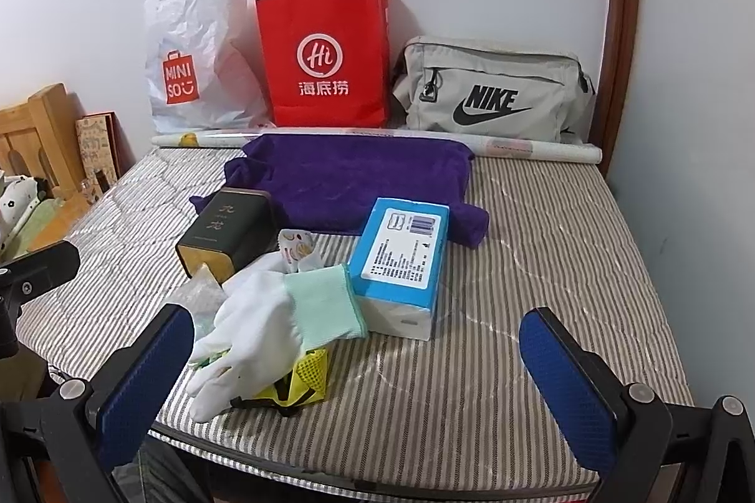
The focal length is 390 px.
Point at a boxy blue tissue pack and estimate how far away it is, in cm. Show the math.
Location: (396, 262)
Edge pixels: (350, 259), (439, 273)
Size in the image = sqrt((439 - 350)^2 + (273 - 259)^2) = 90 px
True size ≈ 8.9 cm
Distance from the camera = focal length * true size / size in the image = 390 * 8.9 / 90 = 38.6 cm
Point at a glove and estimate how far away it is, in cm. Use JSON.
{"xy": [278, 315], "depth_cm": 31.1}
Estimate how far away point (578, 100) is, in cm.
64.8
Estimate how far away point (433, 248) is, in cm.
38.9
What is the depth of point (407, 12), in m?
0.708
